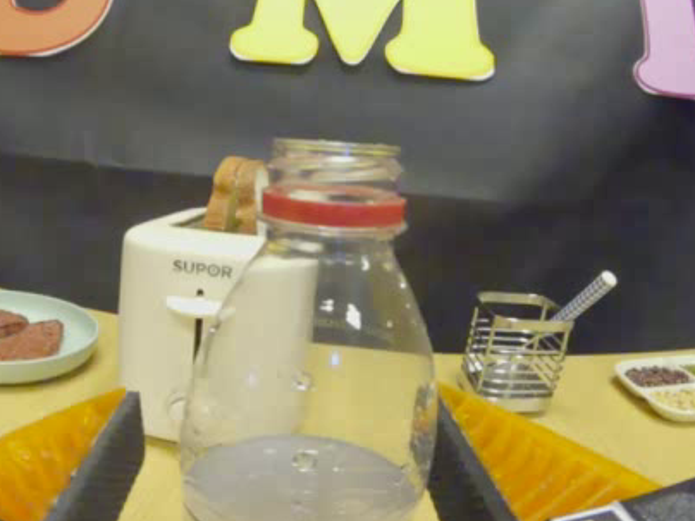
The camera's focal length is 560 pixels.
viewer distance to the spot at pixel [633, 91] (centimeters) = 67.0
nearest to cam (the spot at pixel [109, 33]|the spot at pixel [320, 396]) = spot at pixel [320, 396]
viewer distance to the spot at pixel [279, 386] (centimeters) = 11.7
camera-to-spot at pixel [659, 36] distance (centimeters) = 66.2
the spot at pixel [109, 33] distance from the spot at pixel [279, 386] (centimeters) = 71.5
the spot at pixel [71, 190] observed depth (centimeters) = 66.5
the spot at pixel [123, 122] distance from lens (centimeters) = 65.7
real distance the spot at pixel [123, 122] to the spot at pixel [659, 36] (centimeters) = 76.3
